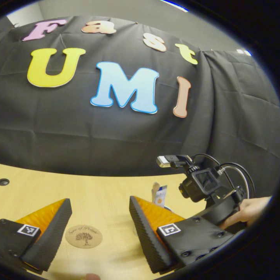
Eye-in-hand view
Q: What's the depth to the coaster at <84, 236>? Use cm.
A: Around 21.6 cm
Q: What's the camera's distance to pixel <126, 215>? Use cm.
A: Around 37.2 cm
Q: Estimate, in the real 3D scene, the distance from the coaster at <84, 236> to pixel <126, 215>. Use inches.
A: Around 7.2 in
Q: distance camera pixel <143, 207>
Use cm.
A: Around 11.3 cm
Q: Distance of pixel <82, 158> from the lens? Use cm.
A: Around 69.5 cm
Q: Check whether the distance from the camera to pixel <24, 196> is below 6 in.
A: No
